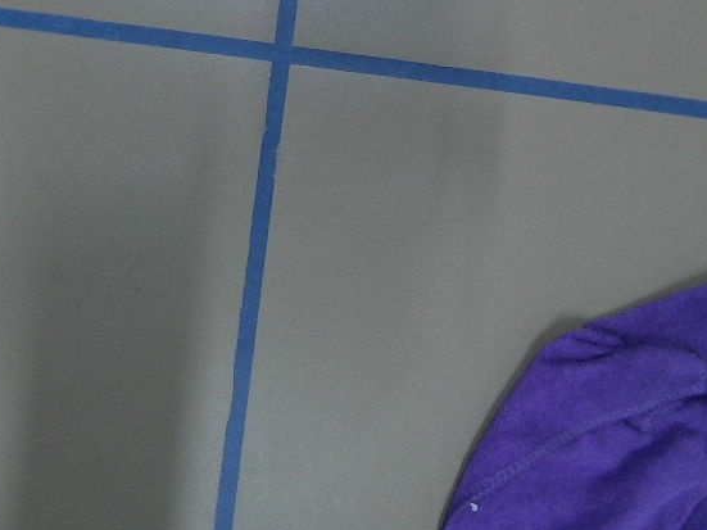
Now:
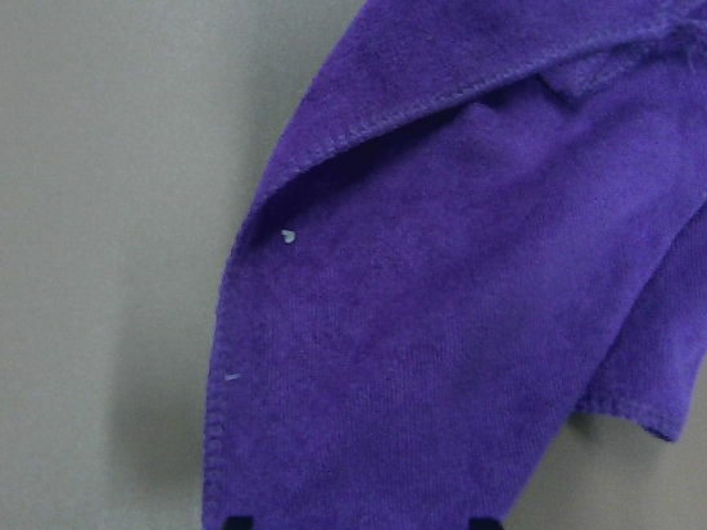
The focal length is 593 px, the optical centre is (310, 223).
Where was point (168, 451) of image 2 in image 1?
out of view
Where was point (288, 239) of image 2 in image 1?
[473, 508]
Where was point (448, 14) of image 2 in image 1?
[573, 388]
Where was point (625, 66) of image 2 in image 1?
[675, 405]
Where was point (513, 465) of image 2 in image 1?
out of view
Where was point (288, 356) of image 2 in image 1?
out of view
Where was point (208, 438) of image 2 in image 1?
out of view
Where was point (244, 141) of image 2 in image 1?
[448, 449]
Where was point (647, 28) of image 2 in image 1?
[691, 390]
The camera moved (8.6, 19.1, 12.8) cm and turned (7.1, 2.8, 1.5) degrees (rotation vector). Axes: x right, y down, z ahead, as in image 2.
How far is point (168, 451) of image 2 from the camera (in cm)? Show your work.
Same point in image 1: out of view, so can't triangulate
Estimated depth ≈ 17.5 cm
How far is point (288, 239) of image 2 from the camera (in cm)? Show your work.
Same point in image 1: (473, 508)
Lens distortion: small
Without the rotation = (473, 508) rotated by (-7.1, -2.8, -1.5) degrees = (461, 596)
Parallax in y = 596 − 239 = 357 px
Pixels from centre = 596 − 223 = 373 px
Depth = (focal length × move down − pixels from centre × move ahead) ÷ parallax = (593 × 19.1 − 373 × 12.8) ÷ 357 = (11326.3 − 4774.4) ÷ 357 = 6551.9 ÷ 357 = 18.4 cm
